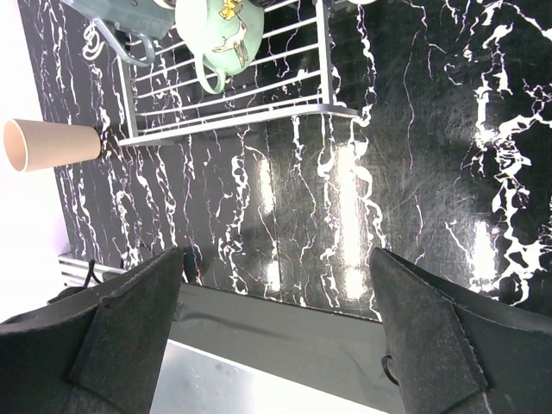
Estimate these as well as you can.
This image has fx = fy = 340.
From this vantage point, how far off is the tan cup located at (50, 143)? Reply in plain English.
About 21 inches.
From this vantage point, how far off is the spot at (16, 222)? Reply in plain English.
About 29 inches.
From this vantage point, how far off is the spot at (262, 287)? Reply in plain English.
About 19 inches.
From this vantage point, how far off is the spot at (84, 365)? Reply in plain English.
About 3 inches.
From this vantage point, how far off is the spot at (323, 31)? Reply in plain English.
About 11 inches.
From this vantage point, how far off is the spot at (264, 182)? Reply in plain English.
About 17 inches.
